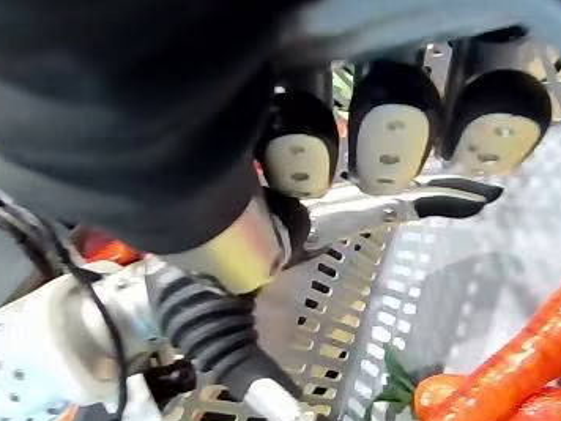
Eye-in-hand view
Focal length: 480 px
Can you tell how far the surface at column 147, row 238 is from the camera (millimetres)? About 84 millimetres
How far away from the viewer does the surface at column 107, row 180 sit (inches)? About 2.7 inches
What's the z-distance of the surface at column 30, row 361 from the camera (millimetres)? About 239 millimetres
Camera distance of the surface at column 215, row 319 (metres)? About 0.224 metres
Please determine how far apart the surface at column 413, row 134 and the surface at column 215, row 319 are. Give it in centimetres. About 15.7 centimetres
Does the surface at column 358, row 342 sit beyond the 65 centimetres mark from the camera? No
